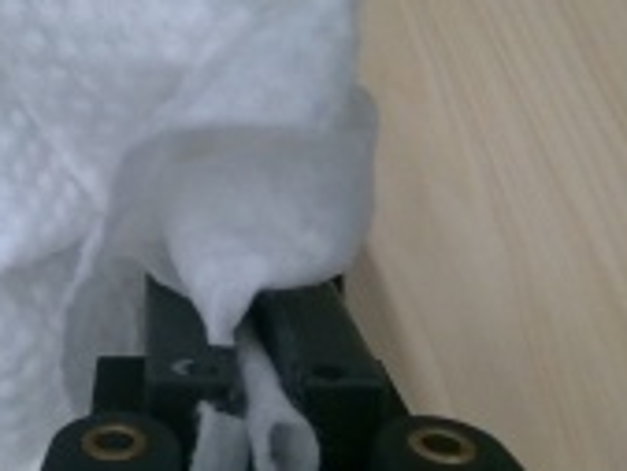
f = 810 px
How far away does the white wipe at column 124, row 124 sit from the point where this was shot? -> approx. 8.7cm
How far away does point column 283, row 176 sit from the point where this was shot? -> approx. 8.9cm
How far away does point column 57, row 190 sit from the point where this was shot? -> approx. 8.8cm
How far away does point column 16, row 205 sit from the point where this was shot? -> approx. 8.7cm
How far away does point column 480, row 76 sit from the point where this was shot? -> approx. 29.4cm
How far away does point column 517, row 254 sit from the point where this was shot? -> approx. 26.9cm
